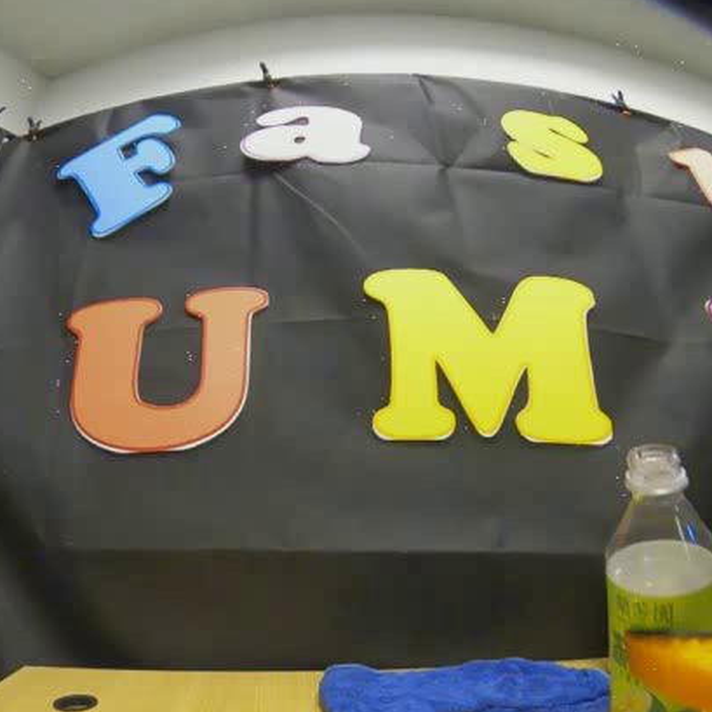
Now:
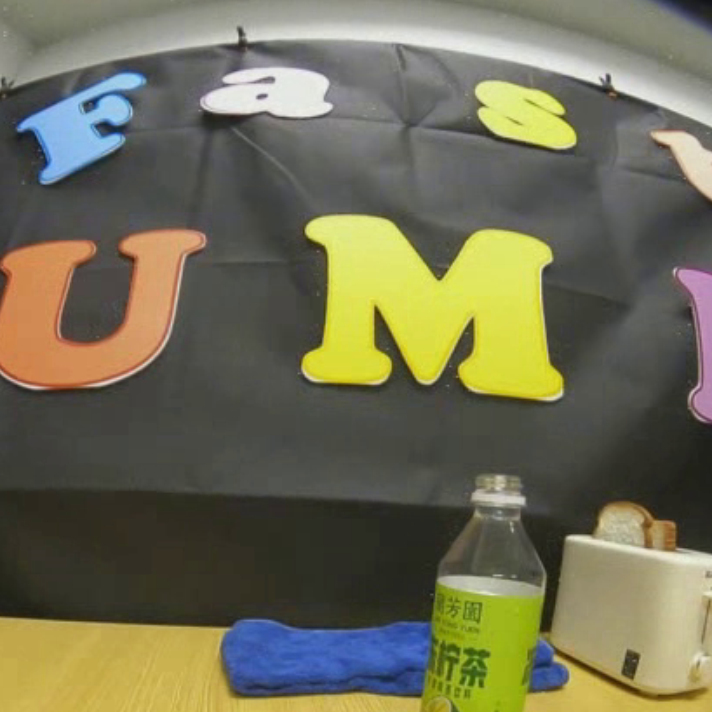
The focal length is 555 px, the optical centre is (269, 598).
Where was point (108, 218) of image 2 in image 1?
[168, 274]
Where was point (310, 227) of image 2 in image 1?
[368, 283]
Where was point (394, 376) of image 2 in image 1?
[458, 431]
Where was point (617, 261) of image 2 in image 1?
[653, 298]
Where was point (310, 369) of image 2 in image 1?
[381, 427]
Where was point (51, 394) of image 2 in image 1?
[137, 457]
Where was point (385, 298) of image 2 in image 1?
[444, 353]
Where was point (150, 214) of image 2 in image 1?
[209, 270]
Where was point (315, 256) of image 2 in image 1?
[376, 313]
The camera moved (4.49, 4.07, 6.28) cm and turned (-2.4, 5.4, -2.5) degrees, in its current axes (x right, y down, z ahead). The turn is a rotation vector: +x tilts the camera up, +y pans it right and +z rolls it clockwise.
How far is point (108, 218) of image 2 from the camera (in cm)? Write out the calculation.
Same point in image 1: (168, 274)
Lens distortion: too large to triangulate
Estimated depth ~ 64.3 cm
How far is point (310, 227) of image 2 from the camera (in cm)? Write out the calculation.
Same point in image 1: (368, 283)
Lens distortion: too large to triangulate
Estimated depth ~ 61.1 cm
